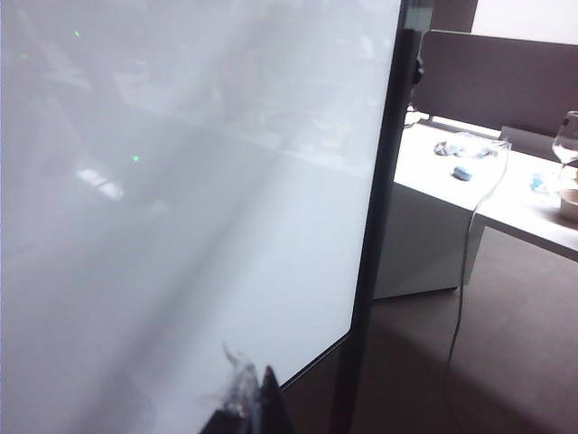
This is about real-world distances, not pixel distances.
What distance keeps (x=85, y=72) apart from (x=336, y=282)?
1.459 feet

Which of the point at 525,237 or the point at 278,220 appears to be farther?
the point at 525,237

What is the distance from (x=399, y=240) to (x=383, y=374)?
53.6 centimetres

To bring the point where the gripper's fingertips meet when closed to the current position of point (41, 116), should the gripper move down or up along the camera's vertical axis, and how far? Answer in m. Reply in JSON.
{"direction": "up", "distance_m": 0.100}

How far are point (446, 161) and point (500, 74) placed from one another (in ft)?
1.525

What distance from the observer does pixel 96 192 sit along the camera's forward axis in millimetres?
295

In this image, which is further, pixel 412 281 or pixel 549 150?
pixel 412 281

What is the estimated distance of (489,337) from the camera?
65.67 inches

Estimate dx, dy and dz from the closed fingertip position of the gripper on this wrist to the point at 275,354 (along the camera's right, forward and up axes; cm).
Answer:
(-2.0, 46.1, -14.7)

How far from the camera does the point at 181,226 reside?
0.361 m

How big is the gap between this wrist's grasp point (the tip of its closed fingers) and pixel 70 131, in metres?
0.241

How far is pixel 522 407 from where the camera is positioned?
1.378 m

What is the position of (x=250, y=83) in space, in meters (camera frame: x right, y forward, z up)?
(-0.041, 0.363, 0.119)

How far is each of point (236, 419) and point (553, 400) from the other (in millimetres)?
1701

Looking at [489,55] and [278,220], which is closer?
[278,220]

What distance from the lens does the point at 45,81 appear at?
0.248 meters

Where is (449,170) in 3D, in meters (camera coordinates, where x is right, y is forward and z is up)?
(0.459, 1.237, 0.143)

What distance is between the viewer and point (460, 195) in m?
1.070

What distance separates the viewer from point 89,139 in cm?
27.9

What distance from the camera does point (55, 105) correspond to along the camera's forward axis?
0.256m

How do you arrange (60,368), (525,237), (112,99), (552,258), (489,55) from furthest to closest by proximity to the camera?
(552,258), (489,55), (525,237), (60,368), (112,99)

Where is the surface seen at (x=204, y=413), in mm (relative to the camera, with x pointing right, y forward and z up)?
(-108, 484, -230)

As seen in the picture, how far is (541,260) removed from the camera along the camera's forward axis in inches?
86.62

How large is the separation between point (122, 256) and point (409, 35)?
413mm

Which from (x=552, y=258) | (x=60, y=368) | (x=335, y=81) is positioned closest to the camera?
(x=60, y=368)

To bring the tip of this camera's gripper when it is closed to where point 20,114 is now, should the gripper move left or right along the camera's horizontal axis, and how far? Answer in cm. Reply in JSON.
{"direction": "left", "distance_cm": 15.5}

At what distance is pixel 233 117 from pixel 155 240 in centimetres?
12.5
